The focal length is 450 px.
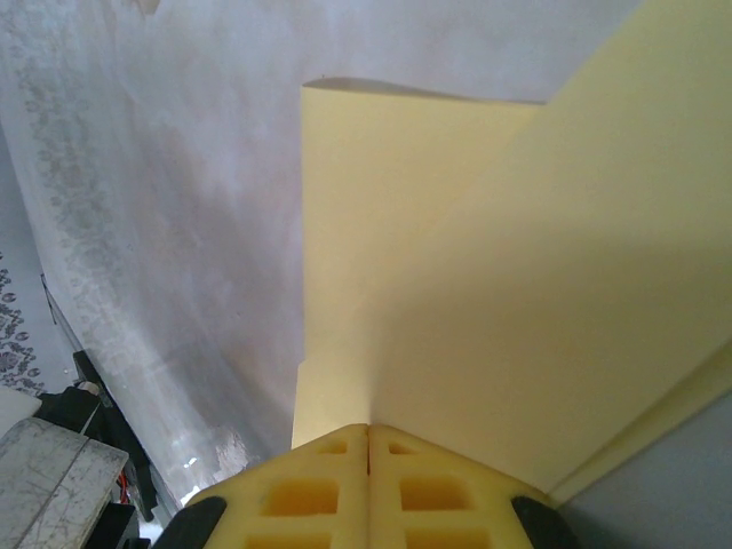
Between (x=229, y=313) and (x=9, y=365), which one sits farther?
(x=9, y=365)

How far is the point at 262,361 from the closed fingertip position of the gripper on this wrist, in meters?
0.05

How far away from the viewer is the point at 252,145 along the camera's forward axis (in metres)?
0.10

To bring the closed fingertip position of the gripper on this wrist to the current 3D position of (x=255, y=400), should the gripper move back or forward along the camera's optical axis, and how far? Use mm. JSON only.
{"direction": "forward", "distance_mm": 45}

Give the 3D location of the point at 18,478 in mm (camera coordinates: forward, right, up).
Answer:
(83, -65, -37)

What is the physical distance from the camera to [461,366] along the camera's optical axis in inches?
2.76

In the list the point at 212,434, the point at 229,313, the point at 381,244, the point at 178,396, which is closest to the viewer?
the point at 381,244

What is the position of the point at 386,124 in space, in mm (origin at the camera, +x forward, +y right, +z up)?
(68, 3, 23)

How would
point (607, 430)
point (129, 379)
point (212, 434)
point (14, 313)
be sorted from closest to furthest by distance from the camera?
1. point (607, 430)
2. point (212, 434)
3. point (129, 379)
4. point (14, 313)

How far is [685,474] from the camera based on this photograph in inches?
1.93

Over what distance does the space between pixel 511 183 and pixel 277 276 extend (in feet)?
0.22

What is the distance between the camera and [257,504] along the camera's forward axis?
62mm

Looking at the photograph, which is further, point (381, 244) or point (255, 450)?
point (255, 450)

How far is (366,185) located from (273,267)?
0.134 feet

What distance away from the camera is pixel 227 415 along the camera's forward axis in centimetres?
16.3

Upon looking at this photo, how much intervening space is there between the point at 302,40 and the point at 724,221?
0.07 metres

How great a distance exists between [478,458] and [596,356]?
1.18 inches

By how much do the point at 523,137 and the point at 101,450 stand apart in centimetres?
10.1

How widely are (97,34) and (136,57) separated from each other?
39mm

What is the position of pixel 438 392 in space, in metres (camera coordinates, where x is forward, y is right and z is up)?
(0.076, 0.012, -0.019)

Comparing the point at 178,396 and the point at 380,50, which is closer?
the point at 380,50

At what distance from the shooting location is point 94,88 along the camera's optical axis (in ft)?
0.60

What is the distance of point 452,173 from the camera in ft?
0.20

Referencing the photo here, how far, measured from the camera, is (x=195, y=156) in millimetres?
125

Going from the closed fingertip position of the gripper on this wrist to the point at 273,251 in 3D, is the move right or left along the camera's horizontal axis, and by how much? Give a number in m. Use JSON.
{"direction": "left", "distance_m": 0.022}

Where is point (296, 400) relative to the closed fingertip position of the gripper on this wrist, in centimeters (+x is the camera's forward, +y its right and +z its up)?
(2.2, -1.8, 0.4)

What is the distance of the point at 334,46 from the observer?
7.3cm
